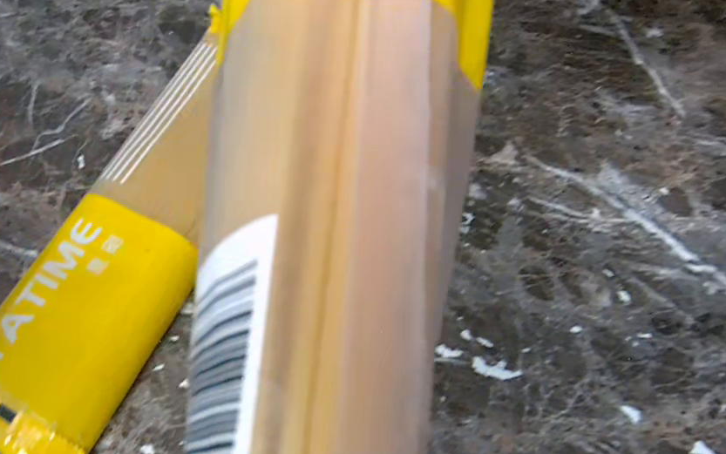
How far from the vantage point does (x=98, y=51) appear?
402mm

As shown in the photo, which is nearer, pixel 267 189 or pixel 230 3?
pixel 267 189

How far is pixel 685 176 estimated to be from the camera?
33.9 centimetres

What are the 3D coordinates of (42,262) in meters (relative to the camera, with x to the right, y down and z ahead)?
(-0.162, 0.017, 0.274)

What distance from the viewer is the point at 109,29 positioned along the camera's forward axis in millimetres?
413

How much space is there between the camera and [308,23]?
9.7 centimetres

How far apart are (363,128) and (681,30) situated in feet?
1.22

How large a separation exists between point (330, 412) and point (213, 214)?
1.38 inches

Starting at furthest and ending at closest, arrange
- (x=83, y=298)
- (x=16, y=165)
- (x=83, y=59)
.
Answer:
(x=83, y=59) → (x=16, y=165) → (x=83, y=298)

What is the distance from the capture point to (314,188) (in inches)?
3.32

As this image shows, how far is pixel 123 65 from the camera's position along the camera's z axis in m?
0.39

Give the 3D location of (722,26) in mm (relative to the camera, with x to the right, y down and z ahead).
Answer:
(206, -107, 398)

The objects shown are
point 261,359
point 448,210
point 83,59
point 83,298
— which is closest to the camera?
point 261,359

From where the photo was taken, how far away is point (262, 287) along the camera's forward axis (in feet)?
0.26

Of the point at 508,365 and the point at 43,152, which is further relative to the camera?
the point at 43,152

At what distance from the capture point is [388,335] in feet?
0.26

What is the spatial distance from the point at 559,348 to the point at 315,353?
9.26 inches

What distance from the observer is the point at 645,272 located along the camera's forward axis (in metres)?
0.31

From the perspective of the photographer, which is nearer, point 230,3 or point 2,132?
point 230,3

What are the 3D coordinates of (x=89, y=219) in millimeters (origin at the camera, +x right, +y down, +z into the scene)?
(-143, -4, 289)

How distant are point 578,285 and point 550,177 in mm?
62

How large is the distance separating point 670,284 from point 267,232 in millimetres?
274

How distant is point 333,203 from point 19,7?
45.7 cm
